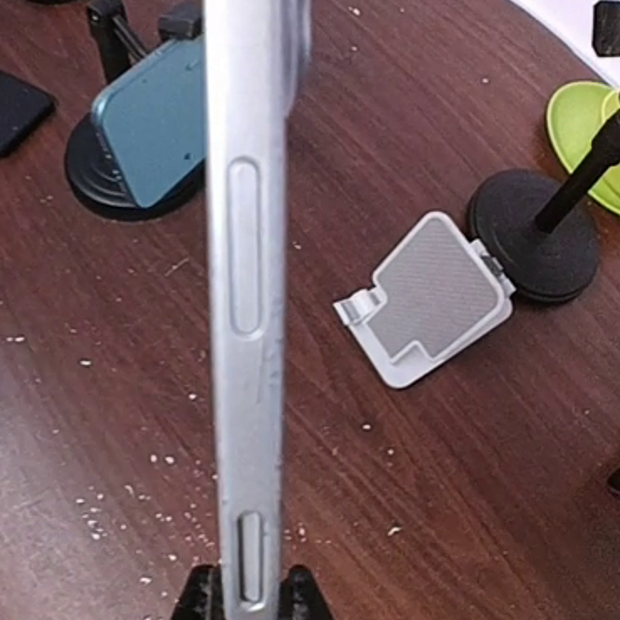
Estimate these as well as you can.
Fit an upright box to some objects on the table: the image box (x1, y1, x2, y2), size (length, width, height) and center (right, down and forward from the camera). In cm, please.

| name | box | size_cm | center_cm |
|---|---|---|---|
| white phone stand | [334, 212, 514, 388] | [7.0, 5.4, 9.8] | [6.3, 0.1, 32.8] |

